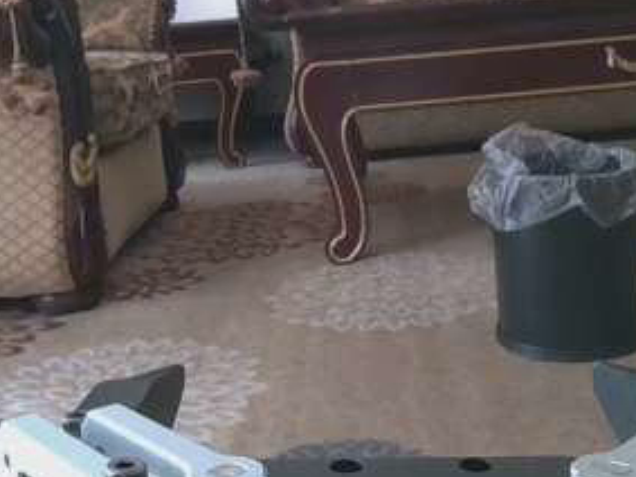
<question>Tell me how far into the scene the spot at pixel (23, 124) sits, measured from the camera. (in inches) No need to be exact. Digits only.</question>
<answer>62</answer>
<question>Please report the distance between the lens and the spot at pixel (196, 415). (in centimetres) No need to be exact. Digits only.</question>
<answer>120</answer>
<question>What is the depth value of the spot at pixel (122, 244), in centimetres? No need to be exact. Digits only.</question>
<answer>195</answer>
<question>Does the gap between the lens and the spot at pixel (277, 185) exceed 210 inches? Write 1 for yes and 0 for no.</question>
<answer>0</answer>
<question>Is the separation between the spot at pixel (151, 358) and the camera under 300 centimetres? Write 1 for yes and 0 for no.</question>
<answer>1</answer>
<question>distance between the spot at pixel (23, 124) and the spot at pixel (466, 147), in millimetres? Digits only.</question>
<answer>1655</answer>
